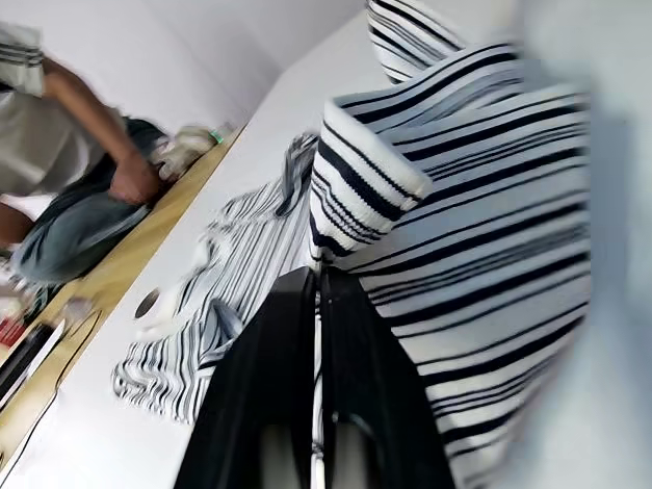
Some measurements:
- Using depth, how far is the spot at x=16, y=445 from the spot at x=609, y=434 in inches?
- They're about 24.2in apart.
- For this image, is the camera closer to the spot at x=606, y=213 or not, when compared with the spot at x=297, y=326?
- nope
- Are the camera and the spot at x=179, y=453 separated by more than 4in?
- yep
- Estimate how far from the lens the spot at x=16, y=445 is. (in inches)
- Maybe 15.3in.
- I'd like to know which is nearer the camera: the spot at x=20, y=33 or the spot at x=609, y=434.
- The spot at x=609, y=434, I think.
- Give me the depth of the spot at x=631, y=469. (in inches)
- Somewhere near 3.7in.
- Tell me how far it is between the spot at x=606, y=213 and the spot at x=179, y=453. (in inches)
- I'd say 11.0in.
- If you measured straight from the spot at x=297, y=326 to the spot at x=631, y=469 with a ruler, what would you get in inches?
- That's roughly 4.7in.
